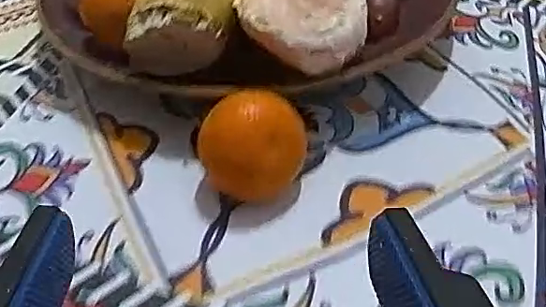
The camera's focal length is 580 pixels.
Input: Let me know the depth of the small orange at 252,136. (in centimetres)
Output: approx. 17.0 centimetres
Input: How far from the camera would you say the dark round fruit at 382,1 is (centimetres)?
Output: approx. 22.3 centimetres
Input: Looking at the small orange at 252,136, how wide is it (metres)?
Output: approx. 0.033 metres
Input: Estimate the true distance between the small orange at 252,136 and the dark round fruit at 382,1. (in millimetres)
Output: approx. 90 millimetres
